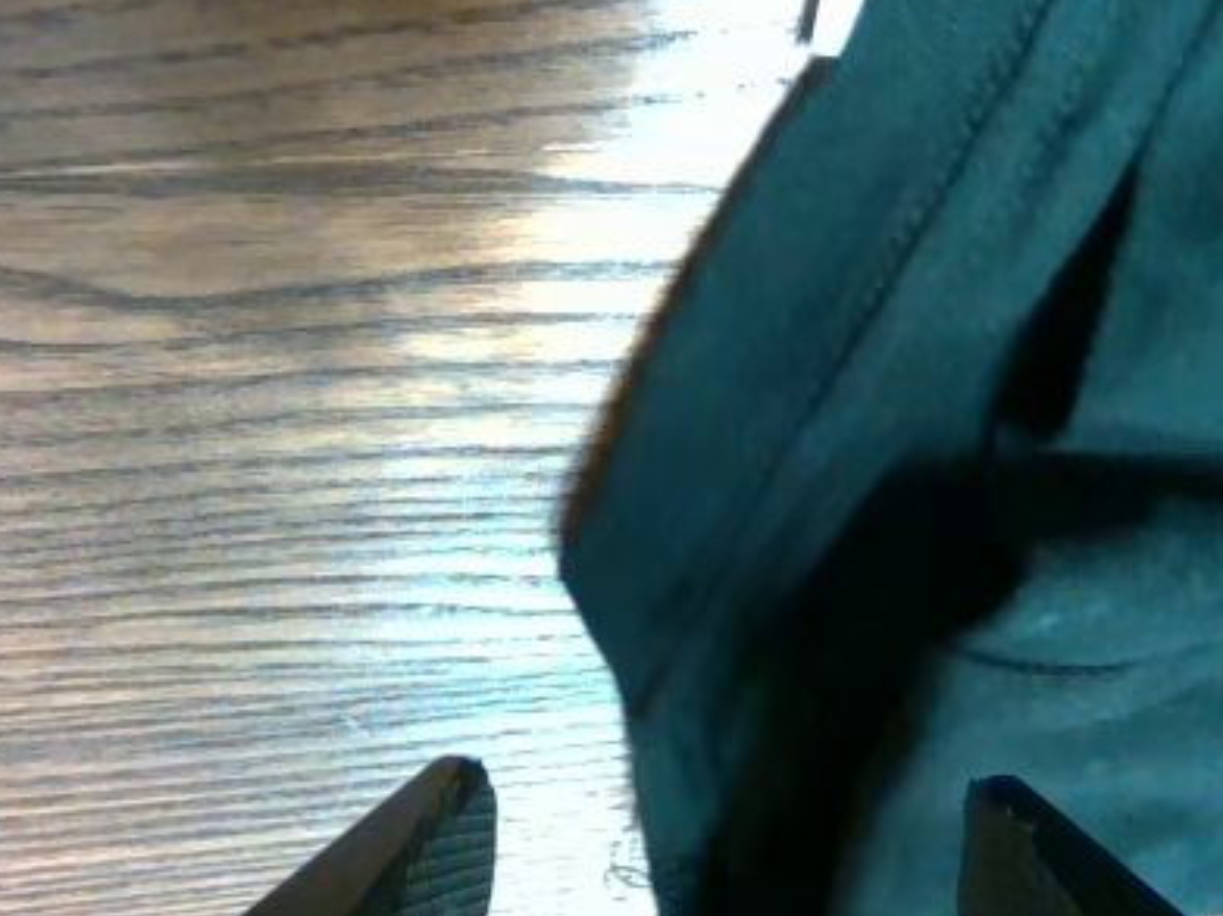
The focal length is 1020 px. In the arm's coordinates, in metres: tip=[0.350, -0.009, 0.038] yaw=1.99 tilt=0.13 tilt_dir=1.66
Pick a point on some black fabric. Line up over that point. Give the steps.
Black fabric: pixel (1158, 483)
Spot straight below the gripper: (686, 551)
Offset right in the image ~ 0.062 m
Offset up in the image ~ 0.009 m
Image right, in the arm's axes = (cos(yaw), sin(yaw)) = (cos(1.99), sin(1.99)) = (-0.407, 0.913)
Image up, in the arm's axes = (-sin(yaw), cos(yaw)) = (-0.913, -0.407)
Move = offset right * image right + offset up * image up = 0.062 * (-0.407, 0.913) + 0.009 * (-0.913, -0.407) = (-0.033, 0.053) m
Goal = tip + move = (0.350, -0.009) + (-0.033, 0.053) = (0.317, 0.044) m
Distance to move = sqrt((-0.033)**2 + 0.053**2) = 0.062 m
Lined up to begin with (within 0.02 m)? 0.062 >= 0.02, so no
